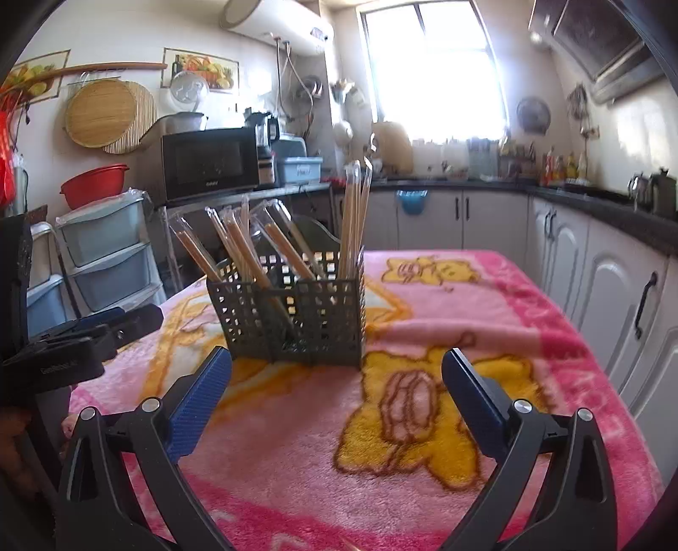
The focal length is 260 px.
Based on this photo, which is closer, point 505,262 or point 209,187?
point 505,262

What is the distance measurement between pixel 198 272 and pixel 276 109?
4.392 feet

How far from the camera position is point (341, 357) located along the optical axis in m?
0.28

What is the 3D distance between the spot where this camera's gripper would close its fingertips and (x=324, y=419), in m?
0.12

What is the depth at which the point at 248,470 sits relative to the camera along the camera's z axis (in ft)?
0.52

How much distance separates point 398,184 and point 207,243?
3.805 feet

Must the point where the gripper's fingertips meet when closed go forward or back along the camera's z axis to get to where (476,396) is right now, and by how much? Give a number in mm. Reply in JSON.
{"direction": "back", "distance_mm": 54}

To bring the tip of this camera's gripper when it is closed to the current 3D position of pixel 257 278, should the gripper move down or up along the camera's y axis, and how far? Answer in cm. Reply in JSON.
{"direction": "up", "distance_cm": 3.7}

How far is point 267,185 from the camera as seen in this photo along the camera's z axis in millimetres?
1206

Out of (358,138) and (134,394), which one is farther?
(358,138)

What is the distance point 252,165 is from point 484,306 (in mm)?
953

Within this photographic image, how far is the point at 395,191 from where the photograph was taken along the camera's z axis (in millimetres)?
1501

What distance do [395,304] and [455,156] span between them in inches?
71.86

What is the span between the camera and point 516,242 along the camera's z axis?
1.25 m

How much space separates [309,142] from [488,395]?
214.8 centimetres

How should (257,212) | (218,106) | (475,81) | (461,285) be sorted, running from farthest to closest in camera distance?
(475,81)
(218,106)
(461,285)
(257,212)

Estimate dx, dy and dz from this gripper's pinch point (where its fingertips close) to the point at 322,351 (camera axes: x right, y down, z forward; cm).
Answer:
(-1.7, 4.4, 15.5)

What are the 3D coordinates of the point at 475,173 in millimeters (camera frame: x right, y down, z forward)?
(1040, -789, 1635)

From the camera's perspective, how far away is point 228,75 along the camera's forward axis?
1171 mm

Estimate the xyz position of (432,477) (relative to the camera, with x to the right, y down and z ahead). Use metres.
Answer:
(0.070, 0.146, 0.140)

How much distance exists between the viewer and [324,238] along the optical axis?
30.9 centimetres

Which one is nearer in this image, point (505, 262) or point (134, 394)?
point (134, 394)

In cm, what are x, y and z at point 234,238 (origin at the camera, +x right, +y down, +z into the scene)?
(-9.1, -3.6, 21.9)

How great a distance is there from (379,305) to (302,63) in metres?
2.21

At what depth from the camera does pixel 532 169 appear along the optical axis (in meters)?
1.35

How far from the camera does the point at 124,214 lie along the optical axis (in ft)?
2.01

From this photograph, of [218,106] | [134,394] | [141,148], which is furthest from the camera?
[218,106]
